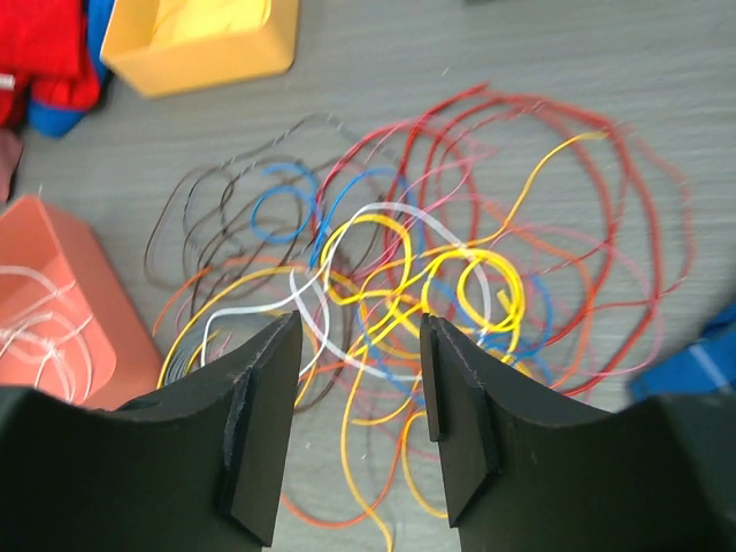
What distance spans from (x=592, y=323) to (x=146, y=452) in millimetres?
310

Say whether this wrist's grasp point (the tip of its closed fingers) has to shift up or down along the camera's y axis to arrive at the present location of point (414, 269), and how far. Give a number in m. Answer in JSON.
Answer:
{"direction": "up", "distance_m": 0.022}

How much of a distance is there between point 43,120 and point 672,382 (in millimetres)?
631

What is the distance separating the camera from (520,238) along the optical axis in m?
0.34

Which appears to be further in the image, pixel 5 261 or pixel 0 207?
pixel 0 207

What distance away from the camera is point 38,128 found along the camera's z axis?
0.49m

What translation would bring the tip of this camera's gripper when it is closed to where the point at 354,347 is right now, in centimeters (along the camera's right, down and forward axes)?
(-0.8, 3.7, 19.1)

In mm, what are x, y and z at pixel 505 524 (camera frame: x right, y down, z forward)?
(22, 40, 71)

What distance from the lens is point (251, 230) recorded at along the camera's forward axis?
397 mm

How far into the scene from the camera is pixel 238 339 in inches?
14.49

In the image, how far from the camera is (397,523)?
297 mm

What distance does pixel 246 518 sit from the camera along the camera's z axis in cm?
8.8

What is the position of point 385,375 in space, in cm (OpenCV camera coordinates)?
(1.2, 7.3, 32.9)

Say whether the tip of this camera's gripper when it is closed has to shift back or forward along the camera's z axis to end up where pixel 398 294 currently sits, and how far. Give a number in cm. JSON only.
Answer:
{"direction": "forward", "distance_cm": 18.9}

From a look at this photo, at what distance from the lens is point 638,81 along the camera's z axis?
1.152 feet

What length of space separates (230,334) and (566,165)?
29.9 cm

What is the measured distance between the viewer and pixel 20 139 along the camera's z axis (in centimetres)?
51.4

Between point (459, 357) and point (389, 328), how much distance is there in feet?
0.76

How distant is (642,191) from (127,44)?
50.7 centimetres

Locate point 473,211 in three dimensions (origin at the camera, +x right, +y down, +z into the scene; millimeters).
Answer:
(81, -50, 352)

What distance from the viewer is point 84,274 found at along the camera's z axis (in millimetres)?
371

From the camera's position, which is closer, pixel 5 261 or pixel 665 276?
pixel 665 276

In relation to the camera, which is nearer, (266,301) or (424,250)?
(424,250)

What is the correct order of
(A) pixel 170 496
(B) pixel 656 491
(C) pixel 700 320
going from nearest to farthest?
1. (B) pixel 656 491
2. (A) pixel 170 496
3. (C) pixel 700 320

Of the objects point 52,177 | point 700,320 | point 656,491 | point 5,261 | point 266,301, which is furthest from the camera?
point 52,177

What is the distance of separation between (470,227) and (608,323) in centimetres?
11.8

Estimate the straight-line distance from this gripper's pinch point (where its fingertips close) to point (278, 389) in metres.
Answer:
0.04
